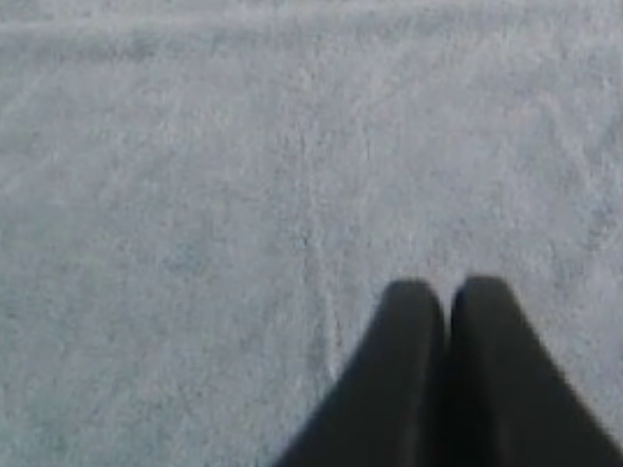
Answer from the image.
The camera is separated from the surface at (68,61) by 492 mm.
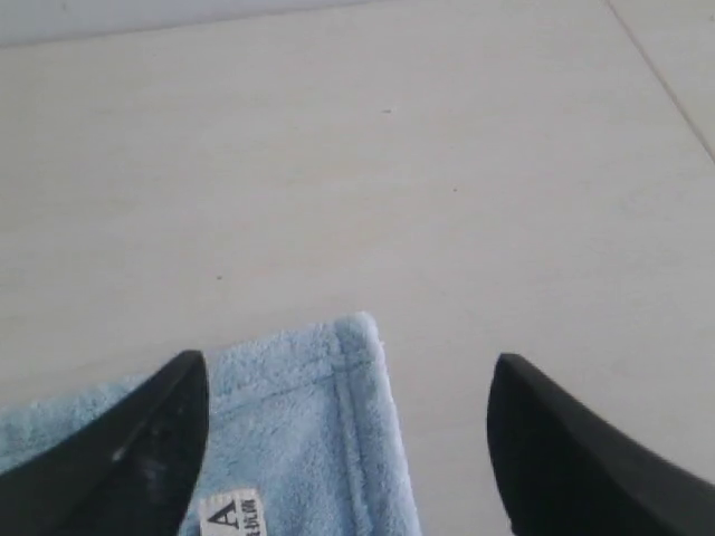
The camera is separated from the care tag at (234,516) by 193 mm.
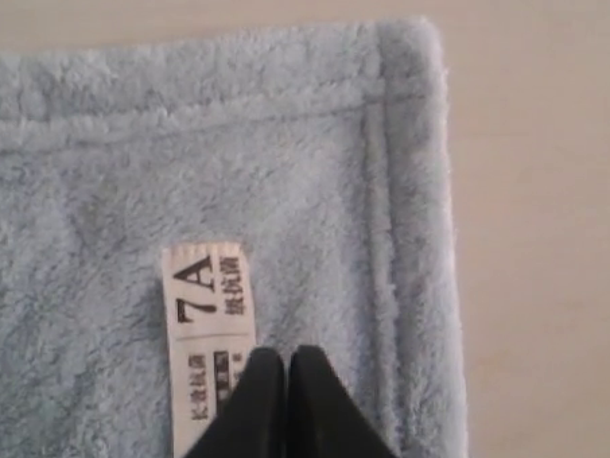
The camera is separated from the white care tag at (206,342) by 157 mm.
